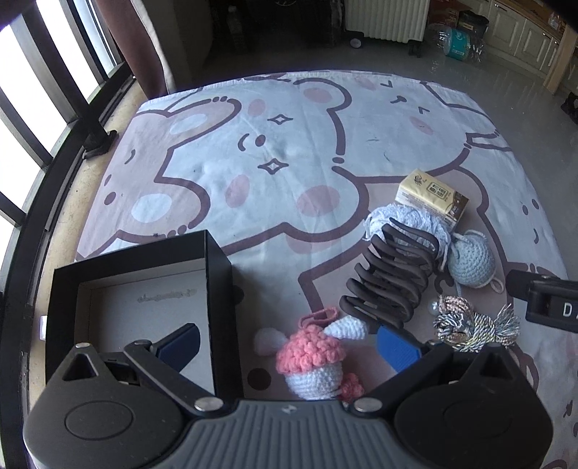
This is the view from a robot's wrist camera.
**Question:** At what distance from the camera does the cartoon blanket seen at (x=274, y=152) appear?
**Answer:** Approximately 31 cm

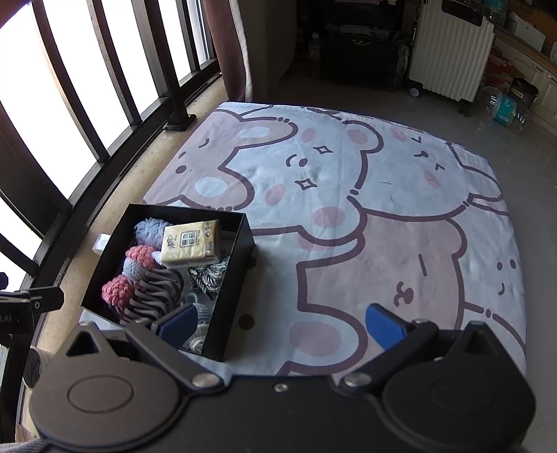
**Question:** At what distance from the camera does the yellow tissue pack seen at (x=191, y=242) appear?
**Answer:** Approximately 30 cm

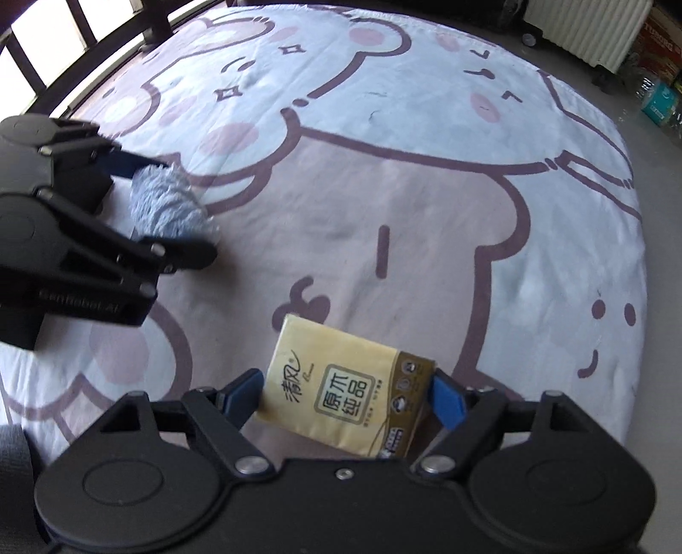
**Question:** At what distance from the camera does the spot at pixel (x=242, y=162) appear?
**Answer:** Approximately 21 cm

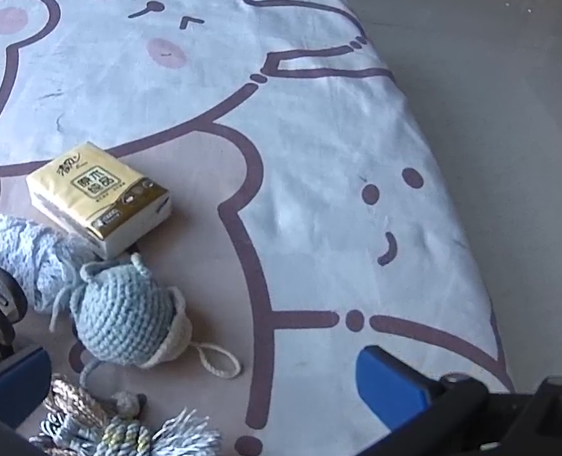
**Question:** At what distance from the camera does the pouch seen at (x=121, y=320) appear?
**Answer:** Approximately 20 cm

